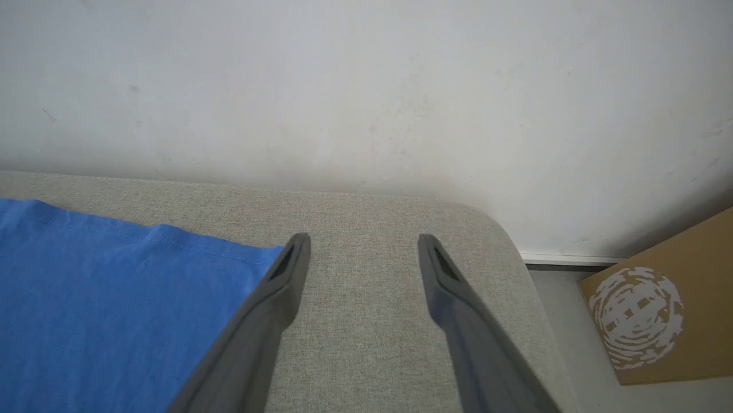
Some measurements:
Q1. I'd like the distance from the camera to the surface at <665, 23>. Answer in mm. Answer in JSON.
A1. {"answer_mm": 252}

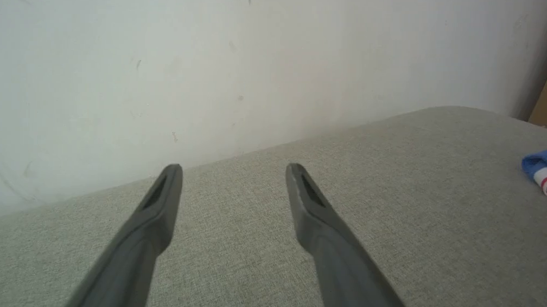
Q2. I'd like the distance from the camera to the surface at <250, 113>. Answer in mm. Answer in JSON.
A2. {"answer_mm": 484}

